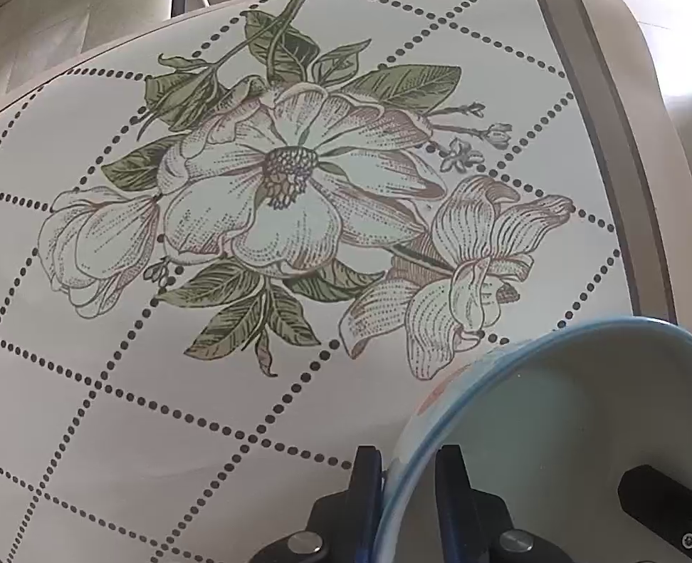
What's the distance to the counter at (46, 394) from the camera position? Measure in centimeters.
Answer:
roughly 14.1cm
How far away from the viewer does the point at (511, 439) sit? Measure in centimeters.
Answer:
roughly 14.1cm
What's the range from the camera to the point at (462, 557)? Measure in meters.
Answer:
roughly 0.067m
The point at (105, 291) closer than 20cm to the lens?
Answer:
yes
